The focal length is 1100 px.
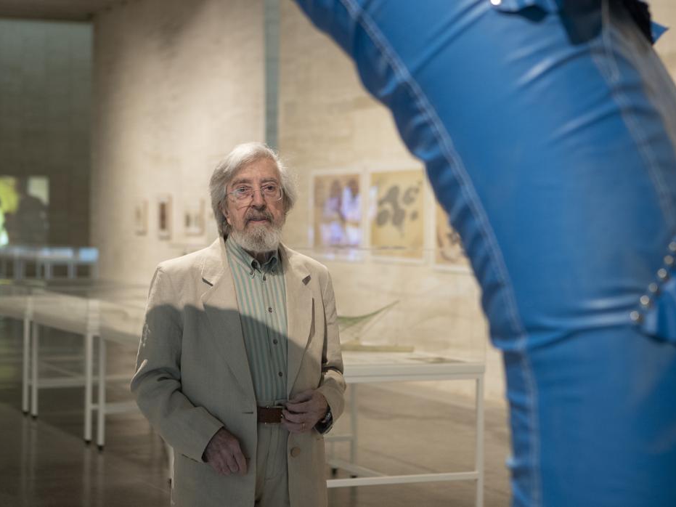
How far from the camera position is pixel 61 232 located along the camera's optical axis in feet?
117

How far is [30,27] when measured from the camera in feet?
114

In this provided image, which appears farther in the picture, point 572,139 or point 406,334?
point 406,334

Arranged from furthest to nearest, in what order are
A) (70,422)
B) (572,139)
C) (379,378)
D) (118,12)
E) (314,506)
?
1. (118,12)
2. (70,422)
3. (379,378)
4. (314,506)
5. (572,139)

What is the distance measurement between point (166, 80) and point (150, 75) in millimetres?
972

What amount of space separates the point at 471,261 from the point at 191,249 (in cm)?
1522

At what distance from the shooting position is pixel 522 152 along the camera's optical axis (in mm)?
1537

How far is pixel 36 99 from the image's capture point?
34.9 m

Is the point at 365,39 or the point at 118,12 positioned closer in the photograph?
the point at 365,39

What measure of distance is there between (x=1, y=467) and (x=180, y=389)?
5325 mm

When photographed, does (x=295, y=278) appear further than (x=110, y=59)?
No

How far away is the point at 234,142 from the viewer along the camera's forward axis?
16.8 metres

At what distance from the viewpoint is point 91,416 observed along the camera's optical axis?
9.38m

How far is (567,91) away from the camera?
1.53 m

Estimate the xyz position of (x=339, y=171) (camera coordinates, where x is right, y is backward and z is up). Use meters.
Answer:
(0.02, -13.31, 0.99)

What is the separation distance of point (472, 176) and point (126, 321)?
7154 millimetres

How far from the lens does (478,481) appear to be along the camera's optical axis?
669 centimetres

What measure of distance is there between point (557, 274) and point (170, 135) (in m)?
18.6

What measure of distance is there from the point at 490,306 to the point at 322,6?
53 cm

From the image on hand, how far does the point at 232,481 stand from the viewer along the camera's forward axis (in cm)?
320

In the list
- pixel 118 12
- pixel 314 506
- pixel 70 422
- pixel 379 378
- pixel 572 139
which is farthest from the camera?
pixel 118 12

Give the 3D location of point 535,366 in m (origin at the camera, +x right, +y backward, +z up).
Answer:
(0.28, -1.56, -0.16)

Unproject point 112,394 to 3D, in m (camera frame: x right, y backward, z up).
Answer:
(-2.37, -11.67, -1.48)
